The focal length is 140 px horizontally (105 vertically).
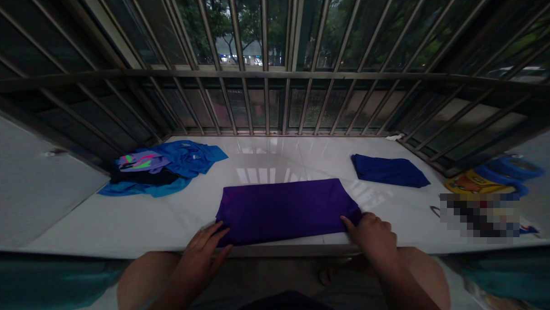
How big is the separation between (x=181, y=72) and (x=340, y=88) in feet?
2.328

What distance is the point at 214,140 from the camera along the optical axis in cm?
93.3

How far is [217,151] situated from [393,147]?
1041 mm

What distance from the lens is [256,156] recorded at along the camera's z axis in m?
1.085

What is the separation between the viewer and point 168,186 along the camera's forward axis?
551 mm

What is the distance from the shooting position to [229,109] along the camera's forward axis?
0.731 meters

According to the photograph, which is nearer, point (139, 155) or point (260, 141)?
point (139, 155)

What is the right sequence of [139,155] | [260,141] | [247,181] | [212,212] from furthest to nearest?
[247,181] → [260,141] → [139,155] → [212,212]

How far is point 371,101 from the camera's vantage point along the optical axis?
707 mm

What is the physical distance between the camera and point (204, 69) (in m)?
0.577

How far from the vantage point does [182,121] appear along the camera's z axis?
836 mm

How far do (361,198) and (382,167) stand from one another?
95.0cm

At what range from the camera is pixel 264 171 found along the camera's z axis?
129.9 cm

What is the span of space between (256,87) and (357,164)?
2.194ft

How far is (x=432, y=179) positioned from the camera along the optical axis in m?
0.641

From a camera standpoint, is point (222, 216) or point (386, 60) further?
point (386, 60)

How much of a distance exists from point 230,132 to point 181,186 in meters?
0.496

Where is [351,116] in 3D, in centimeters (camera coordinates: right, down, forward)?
(43.4, -29.3, 78.3)

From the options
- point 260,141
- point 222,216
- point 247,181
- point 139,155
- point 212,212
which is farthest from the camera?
point 247,181

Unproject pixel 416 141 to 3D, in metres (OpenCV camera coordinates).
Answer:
(0.796, -0.099, 0.779)

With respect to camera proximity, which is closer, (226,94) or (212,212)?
(212,212)

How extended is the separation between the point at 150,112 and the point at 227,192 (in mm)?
731

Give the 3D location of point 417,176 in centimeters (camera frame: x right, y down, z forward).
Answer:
(58.1, 11.5, 57.3)
